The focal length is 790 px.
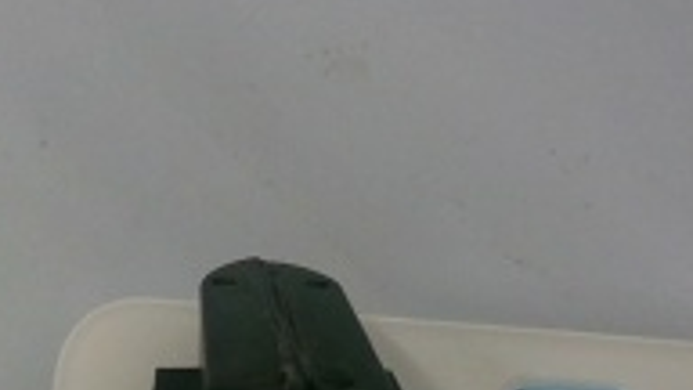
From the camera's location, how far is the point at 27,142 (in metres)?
0.153

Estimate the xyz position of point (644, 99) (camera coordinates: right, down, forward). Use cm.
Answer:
(6.0, -1.9, 17.9)

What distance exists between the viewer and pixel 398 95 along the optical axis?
17.1 centimetres

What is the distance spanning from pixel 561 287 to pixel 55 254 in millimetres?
95

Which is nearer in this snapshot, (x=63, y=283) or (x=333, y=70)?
(x=63, y=283)

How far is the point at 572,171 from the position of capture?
16.8cm

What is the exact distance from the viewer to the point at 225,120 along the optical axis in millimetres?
162

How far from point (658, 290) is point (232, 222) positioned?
0.080 metres

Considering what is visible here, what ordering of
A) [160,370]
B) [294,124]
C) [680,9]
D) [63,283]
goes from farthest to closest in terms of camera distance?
[680,9] > [294,124] > [63,283] > [160,370]

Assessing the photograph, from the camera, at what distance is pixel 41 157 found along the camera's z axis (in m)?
0.152

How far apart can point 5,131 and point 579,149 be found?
11.6cm

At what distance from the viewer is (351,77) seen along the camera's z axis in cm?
17.2

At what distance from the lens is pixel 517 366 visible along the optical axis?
11.6 centimetres

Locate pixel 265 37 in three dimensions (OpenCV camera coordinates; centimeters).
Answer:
(-1.8, -3.4, 17.3)

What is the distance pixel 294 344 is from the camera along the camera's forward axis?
3.27 inches

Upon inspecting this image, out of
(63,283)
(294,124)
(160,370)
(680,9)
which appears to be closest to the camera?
(160,370)

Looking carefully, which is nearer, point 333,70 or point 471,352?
point 471,352

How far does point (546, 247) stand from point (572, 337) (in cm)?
4.1

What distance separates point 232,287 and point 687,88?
0.123 m

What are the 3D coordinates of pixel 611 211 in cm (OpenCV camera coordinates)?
(5.0, 0.4, 16.5)

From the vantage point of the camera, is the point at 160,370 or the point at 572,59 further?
the point at 572,59

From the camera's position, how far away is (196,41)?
171 millimetres

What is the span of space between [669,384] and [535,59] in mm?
83
